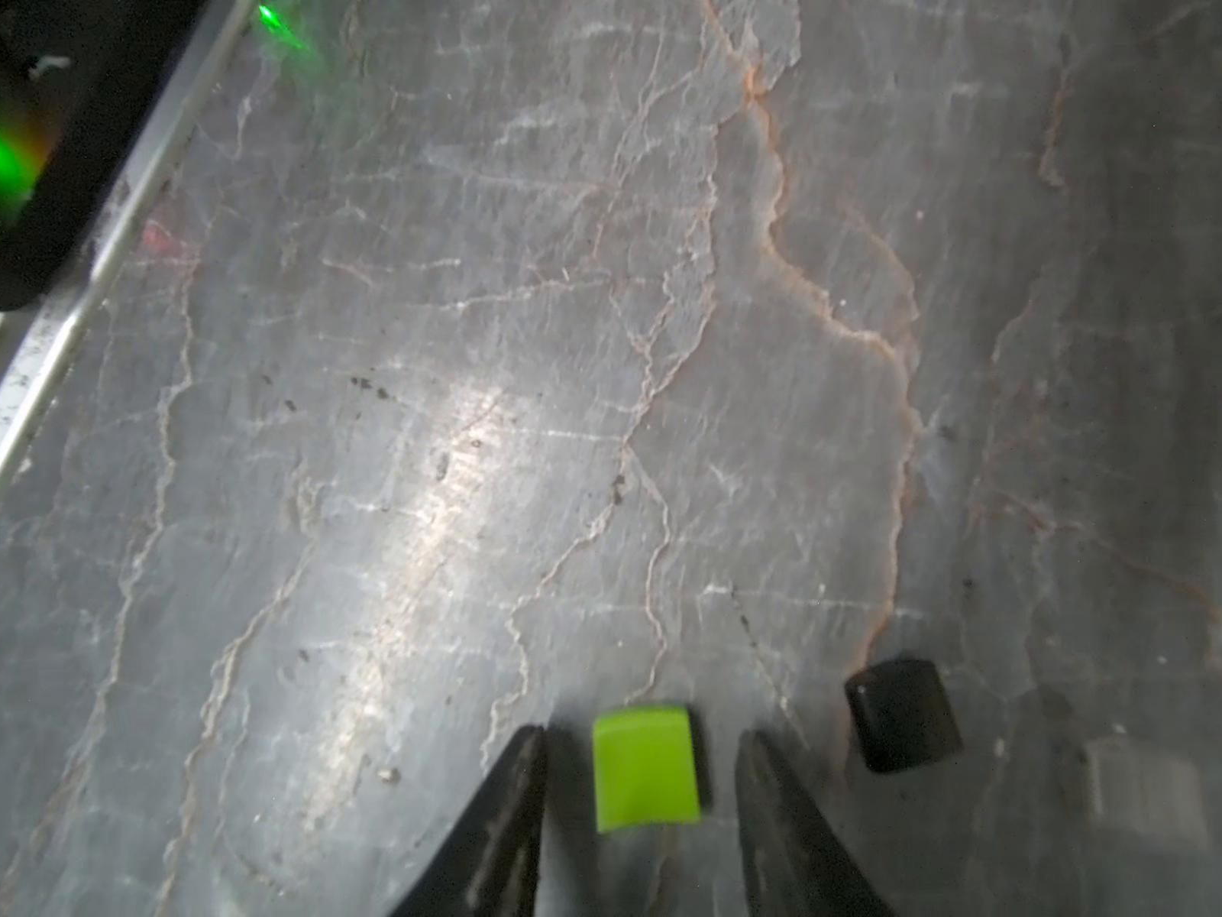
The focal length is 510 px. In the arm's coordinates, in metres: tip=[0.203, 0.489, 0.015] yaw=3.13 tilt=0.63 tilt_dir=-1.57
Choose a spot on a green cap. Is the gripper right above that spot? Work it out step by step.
Green cap: pixel (644, 766)
Going straight down, the gripper lands at: (651, 752)
Offset right in the picture ≈ -0.001 m
Offset up in the picture ≈ -0.001 m
Picture right, in the arm's axes = (cos(yaw), sin(yaw)) = (cos(3.13), sin(3.13)) = (-1.000, 0.012)
Picture up, in the arm's axes = (-sin(yaw), cos(yaw)) = (-0.012, -1.000)
Move = offset right × picture right + offset up × picture up = -0.001 × (-1.000, 0.012) + (-0.001) × (-0.012, -1.000) = (0.001, 0.001) m
Goal = tip + move = (0.203, 0.489) + (0.001, 0.001) = (0.204, 0.490) m
Distance to move = √(0.001² + 0.001²) = 0.001 m
Lined up (within 0.02 m)? 0.001 < 0.02, so yes
